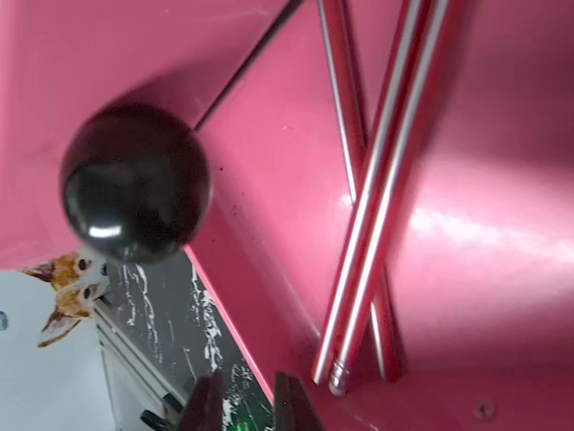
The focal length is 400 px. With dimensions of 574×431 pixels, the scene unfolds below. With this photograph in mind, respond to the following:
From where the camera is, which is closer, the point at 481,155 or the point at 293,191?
the point at 481,155

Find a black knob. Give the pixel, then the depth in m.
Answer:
(137,182), 0.071 m

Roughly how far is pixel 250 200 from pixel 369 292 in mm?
65

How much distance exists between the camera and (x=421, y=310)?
0.153m

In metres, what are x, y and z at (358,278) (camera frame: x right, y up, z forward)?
(0.025, -0.020, 0.152)

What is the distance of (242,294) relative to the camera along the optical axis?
0.185m

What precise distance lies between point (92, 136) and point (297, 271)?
0.407 ft

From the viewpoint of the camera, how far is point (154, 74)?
7.2 cm

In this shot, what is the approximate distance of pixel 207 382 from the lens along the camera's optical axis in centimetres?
9.2

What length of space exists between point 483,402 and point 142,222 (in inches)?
4.73

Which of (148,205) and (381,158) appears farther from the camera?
(381,158)

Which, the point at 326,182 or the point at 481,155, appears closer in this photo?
the point at 481,155

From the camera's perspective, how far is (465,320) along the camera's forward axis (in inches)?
5.66

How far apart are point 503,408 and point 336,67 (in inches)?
4.26

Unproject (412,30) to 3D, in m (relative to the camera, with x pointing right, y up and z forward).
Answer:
(0.033, 0.047, 0.106)

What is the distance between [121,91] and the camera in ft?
0.236

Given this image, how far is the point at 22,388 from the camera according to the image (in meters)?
0.581

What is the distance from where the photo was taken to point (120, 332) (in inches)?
22.99
